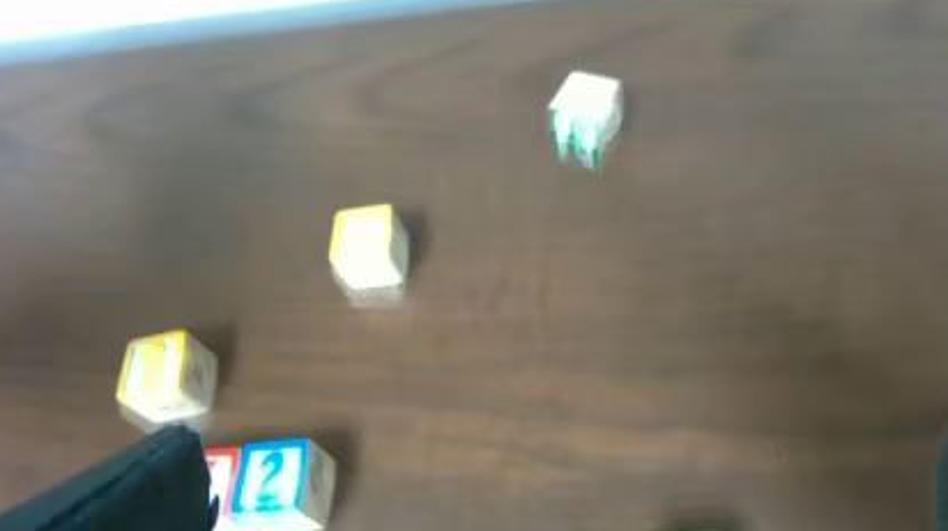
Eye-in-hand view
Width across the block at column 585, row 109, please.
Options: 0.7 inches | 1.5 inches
1.5 inches
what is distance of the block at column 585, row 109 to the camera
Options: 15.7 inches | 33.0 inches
15.7 inches
